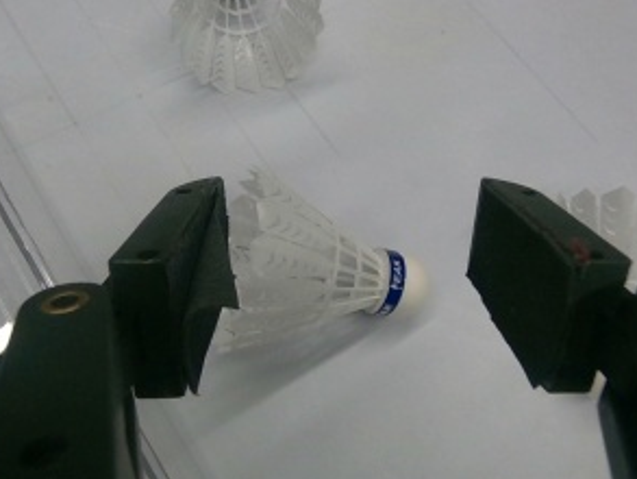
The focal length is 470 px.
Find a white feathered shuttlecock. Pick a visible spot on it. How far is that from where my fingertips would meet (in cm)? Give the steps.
Where the fingertips would meet: at (349, 224), depth ≈ 10.8 cm
White feathered shuttlecock: at (246, 22), depth ≈ 23.5 cm
Ahead = object depth − fingertip depth = 23.5 − 10.8 = 12.7 cm
Right of the fingertips ≈ -4.6 cm
Down from the fingertips ≈ -10.6 cm
Straight-line distance = √(ahead² + right² + down²) = √(12.7² + (-4.6)² + (-10.6)²) = 17.2 cm
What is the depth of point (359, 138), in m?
0.223
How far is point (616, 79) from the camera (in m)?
0.258
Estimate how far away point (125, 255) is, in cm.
7.6
